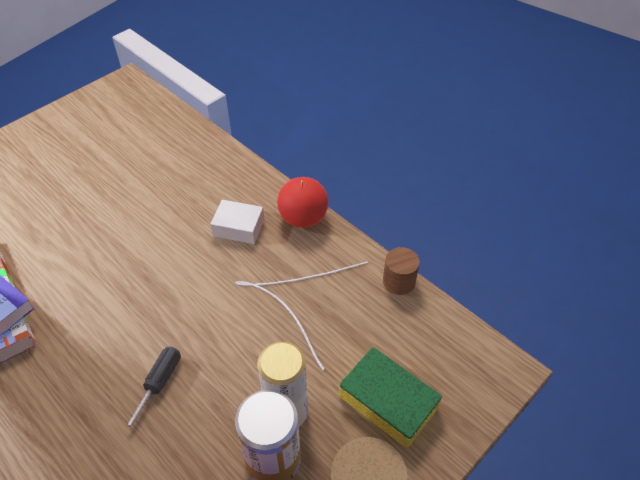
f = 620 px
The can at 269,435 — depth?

63.5 cm.

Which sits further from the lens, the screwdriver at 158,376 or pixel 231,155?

Pixel 231,155.

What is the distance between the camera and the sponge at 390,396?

75.3 cm.

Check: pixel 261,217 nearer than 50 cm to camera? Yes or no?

No.

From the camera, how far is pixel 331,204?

228.6 cm.

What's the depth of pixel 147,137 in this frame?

110.8 cm.

